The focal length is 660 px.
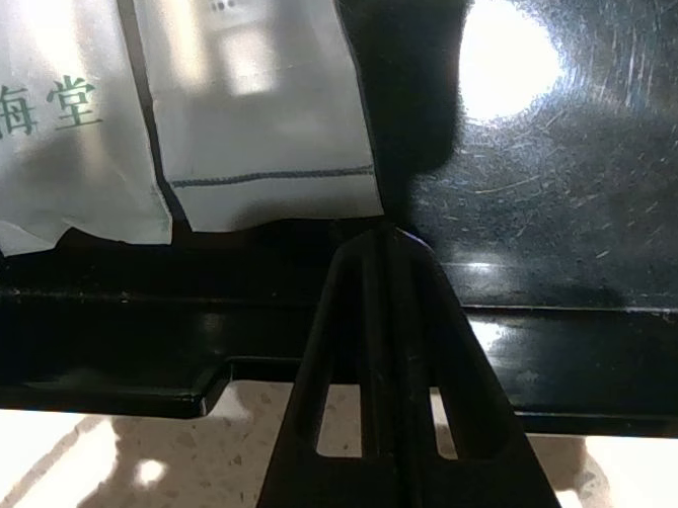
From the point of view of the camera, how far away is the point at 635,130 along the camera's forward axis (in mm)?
147

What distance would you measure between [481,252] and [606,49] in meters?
0.051

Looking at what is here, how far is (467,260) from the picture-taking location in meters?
0.155

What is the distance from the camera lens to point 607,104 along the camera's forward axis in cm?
14.7

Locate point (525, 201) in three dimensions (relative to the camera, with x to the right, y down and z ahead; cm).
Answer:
(4.2, -1.2, 15.2)

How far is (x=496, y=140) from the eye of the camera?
0.150 m

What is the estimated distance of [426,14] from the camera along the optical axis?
14.5 cm

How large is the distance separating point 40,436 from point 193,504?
1.84 inches

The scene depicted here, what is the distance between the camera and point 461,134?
5.91 inches

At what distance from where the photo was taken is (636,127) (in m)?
0.147

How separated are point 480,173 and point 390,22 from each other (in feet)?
0.126

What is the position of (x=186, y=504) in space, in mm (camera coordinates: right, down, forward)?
(-41, 68, 174)

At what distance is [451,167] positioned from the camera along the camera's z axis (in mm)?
152

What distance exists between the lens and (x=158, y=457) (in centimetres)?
17.3

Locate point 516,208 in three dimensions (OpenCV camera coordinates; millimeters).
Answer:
(40, -10, 153)

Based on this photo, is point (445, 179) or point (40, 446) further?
point (40, 446)

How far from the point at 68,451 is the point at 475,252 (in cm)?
12.2
